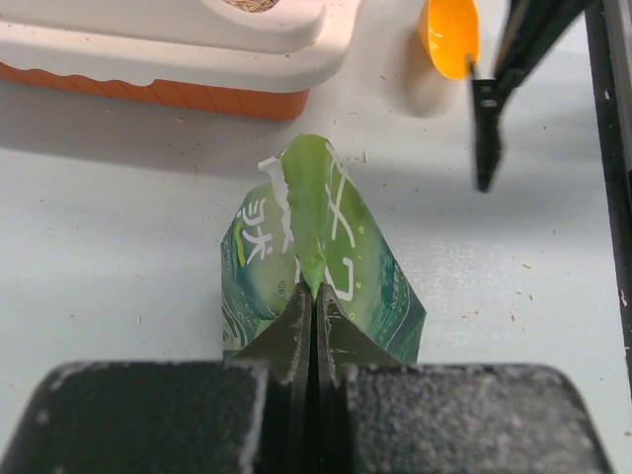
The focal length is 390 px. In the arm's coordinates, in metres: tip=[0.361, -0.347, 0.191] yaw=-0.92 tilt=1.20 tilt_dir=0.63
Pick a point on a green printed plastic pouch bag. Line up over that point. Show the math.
Green printed plastic pouch bag: at (306, 222)
Where the gripper would land: (314, 285)
Offset right in the image: about -0.003 m
Offset up in the image: about 0.029 m
Image right, in the arm's axes = (cos(yaw), sin(yaw)) = (cos(-0.92), sin(-0.92)) = (0.606, -0.796)
Image up, in the arm's axes = (-sin(yaw), cos(yaw)) = (0.796, 0.606)
Move = offset right * image right + offset up * image up = -0.003 * (0.606, -0.796) + 0.029 * (0.796, 0.606) = (0.021, 0.020) m
New position = tip + move = (0.361, -0.347) + (0.021, 0.020) = (0.382, -0.327) m
Distance to move = sqrt(0.021^2 + 0.020^2) = 0.029 m
Already lined up (within 0.02 m)? 0.029 >= 0.02, so no
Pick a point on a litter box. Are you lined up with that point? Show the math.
Litter box: at (204, 54)
Where the gripper would land: (314, 285)
Offset right in the image: about -0.077 m
Offset up in the image: about 0.187 m
Image right, in the arm's axes = (cos(yaw), sin(yaw)) = (cos(-0.92), sin(-0.92)) = (0.606, -0.796)
Image up, in the arm's axes = (-sin(yaw), cos(yaw)) = (0.796, 0.606)
Move = offset right * image right + offset up * image up = -0.077 * (0.606, -0.796) + 0.187 * (0.796, 0.606) = (0.102, 0.175) m
New position = tip + move = (0.361, -0.347) + (0.102, 0.175) = (0.463, -0.172) m
Distance to move = sqrt(0.102^2 + 0.175^2) = 0.203 m
Lined up (within 0.02 m)? 0.203 >= 0.02, so no
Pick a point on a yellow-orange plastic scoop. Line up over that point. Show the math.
Yellow-orange plastic scoop: at (448, 30)
Where the gripper would land: (314, 285)
Offset right in the image: about 0.134 m
Offset up in the image: about 0.279 m
Image right, in the arm's axes = (cos(yaw), sin(yaw)) = (cos(-0.92), sin(-0.92)) = (0.606, -0.796)
Image up, in the arm's axes = (-sin(yaw), cos(yaw)) = (0.796, 0.606)
Move = offset right * image right + offset up * image up = 0.134 * (0.606, -0.796) + 0.279 * (0.796, 0.606) = (0.303, 0.062) m
New position = tip + move = (0.361, -0.347) + (0.303, 0.062) = (0.664, -0.285) m
Distance to move = sqrt(0.303^2 + 0.062^2) = 0.309 m
Already lined up (within 0.02 m)? 0.309 >= 0.02, so no
